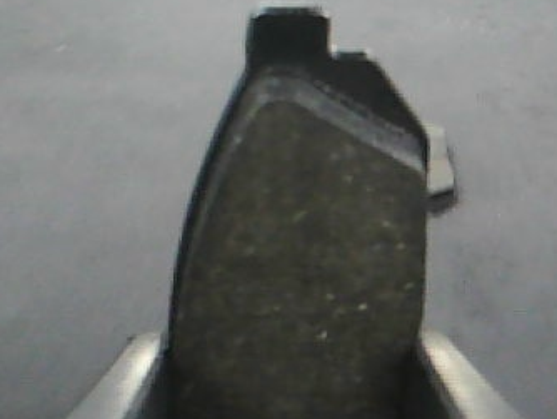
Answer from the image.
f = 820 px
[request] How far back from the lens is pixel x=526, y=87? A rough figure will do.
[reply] around 0.73 meters
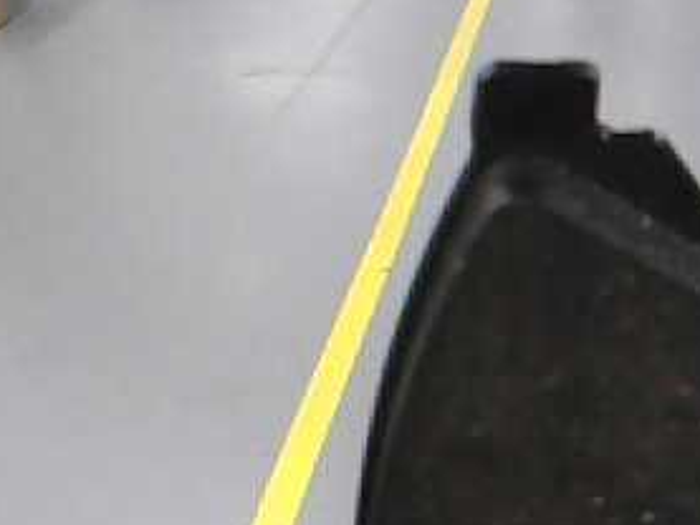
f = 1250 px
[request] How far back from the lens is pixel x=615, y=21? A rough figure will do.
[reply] around 3.23 meters
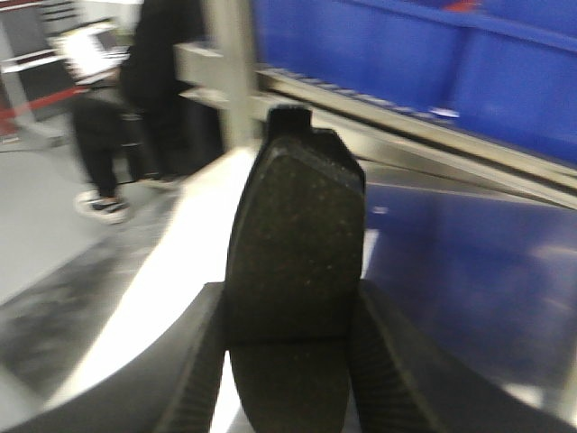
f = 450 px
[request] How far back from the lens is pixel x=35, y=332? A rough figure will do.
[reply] around 0.43 meters
